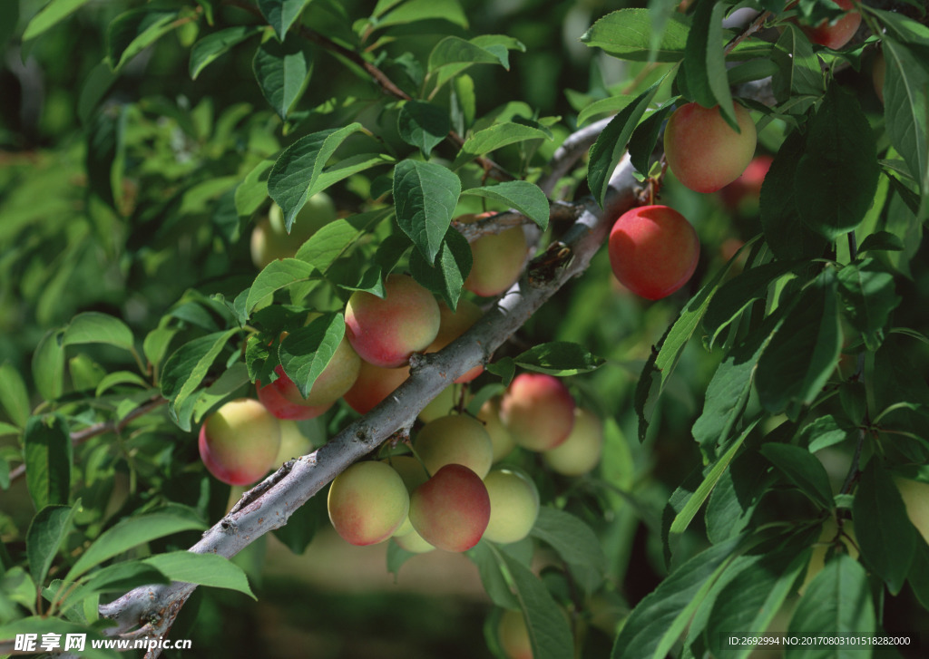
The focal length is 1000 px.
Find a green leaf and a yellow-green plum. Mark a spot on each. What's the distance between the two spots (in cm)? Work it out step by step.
Green leaf: at (837, 166), depth ≈ 37.9 cm
Yellow-green plum: at (392, 322), depth ≈ 43.7 cm
Gap in the image plane ≈ 18.3 cm
Depth gap = 43.7 - 37.9 = 5.8 cm
Total distance = √(gap in the image plane² + depth gap²) = √(18.3² + 5.8²) = 19.2 cm
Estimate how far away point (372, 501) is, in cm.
43.4
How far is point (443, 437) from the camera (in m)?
0.487
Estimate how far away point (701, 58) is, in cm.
36.2
